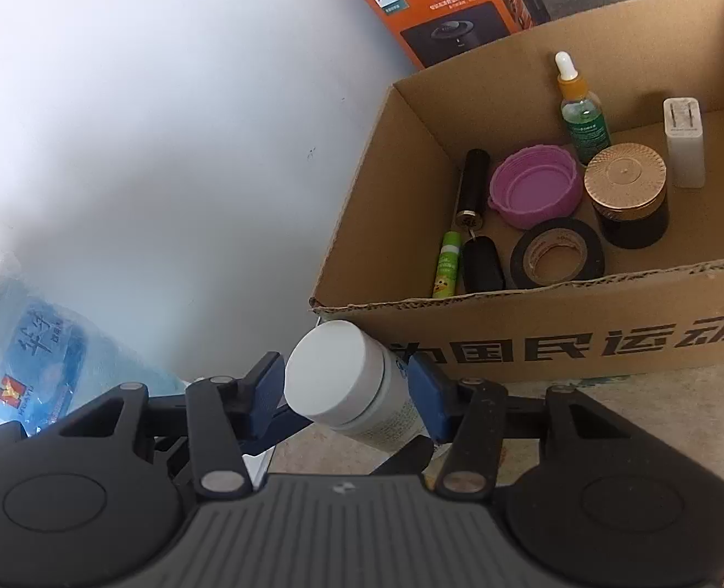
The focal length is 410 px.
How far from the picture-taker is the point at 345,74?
1160 mm

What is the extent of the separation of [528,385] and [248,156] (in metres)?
0.878

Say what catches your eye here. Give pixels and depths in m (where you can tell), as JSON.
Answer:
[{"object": "box", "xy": [585, 325], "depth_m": 0.155}, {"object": "dropper bottle", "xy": [583, 111], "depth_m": 0.244}, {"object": "blue water jug", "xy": [25, 353]}]

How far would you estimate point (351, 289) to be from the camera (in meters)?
0.241

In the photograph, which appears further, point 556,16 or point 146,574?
point 556,16

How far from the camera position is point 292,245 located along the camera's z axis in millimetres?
1035

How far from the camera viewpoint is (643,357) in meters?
0.171

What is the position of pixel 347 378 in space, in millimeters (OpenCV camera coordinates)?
(-6, 38, 184)

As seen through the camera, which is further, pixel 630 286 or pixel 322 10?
pixel 322 10

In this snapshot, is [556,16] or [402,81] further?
[556,16]

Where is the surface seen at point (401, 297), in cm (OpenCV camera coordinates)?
(2.7, 0.3, 28.1)

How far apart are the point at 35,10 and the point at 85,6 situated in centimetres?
12.2

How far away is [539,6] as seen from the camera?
3.758 ft

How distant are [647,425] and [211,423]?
217mm

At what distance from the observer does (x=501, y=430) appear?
0.247 feet

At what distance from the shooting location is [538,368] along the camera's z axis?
0.693 ft

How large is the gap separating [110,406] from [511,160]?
12.71 inches

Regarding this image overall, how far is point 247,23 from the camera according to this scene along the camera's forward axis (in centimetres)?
89.0
